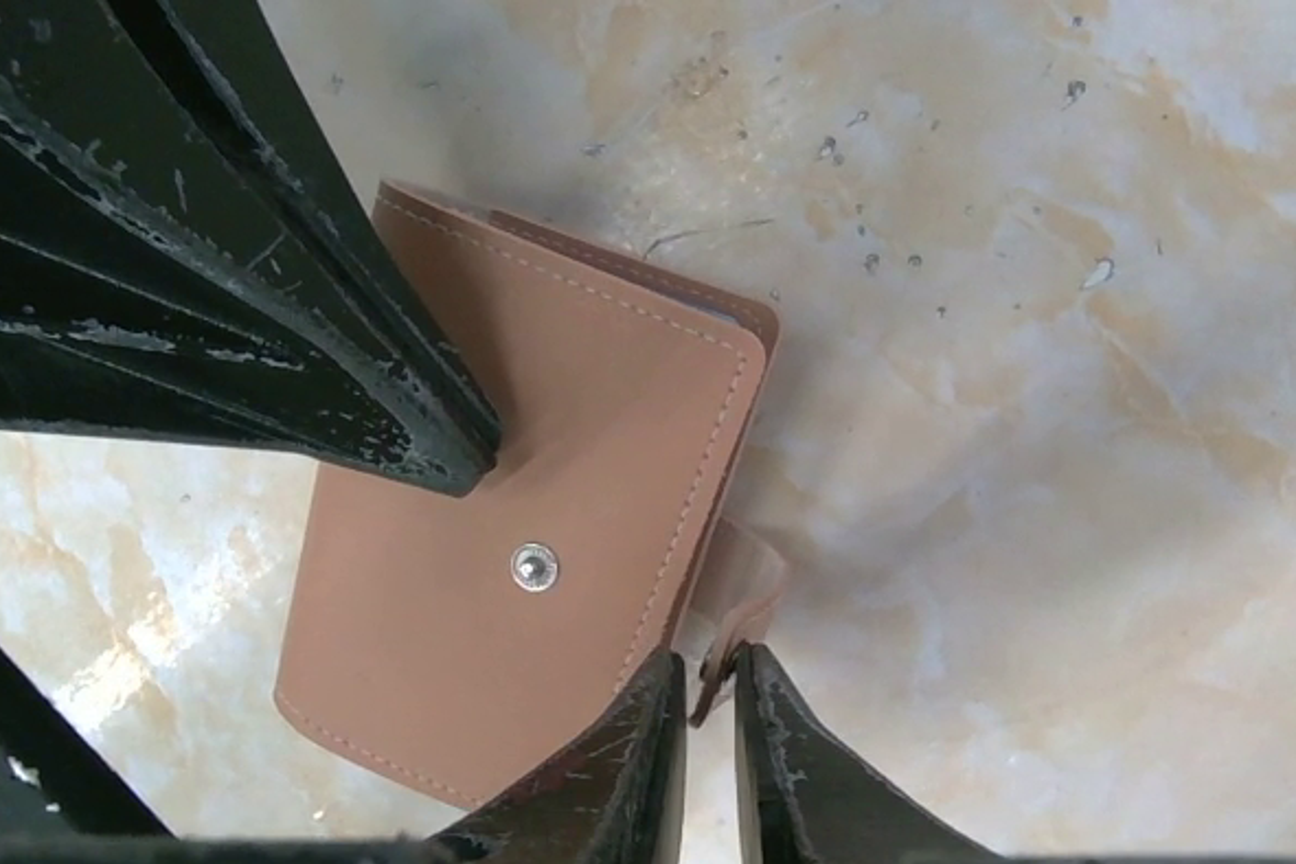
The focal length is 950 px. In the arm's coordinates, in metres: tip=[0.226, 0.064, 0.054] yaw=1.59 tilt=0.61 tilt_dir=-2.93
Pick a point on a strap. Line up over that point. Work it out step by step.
Strap: at (744, 575)
Where the gripper would land: (740, 583)
Error right in the picture: about 0.000 m
Error up in the picture: about 0.001 m
Picture right, in the arm's axes = (cos(yaw), sin(yaw)) = (cos(1.59), sin(1.59)) = (-0.019, 1.000)
Picture up, in the arm's axes = (-sin(yaw), cos(yaw)) = (-1.000, -0.019)
Move = error right * picture right + error up * picture up = 0.000 * (-0.019, 1.000) + 0.001 * (-1.000, -0.019) = (-0.001, 0.000) m
Goal = tip + move = (0.226, 0.064) + (-0.001, 0.000) = (0.225, 0.064) m
Length of the move = sqrt((-0.001)^2 + 0.000^2) = 0.001 m
Lined up already (within 0.02 m)? 0.001 < 0.02, so yes
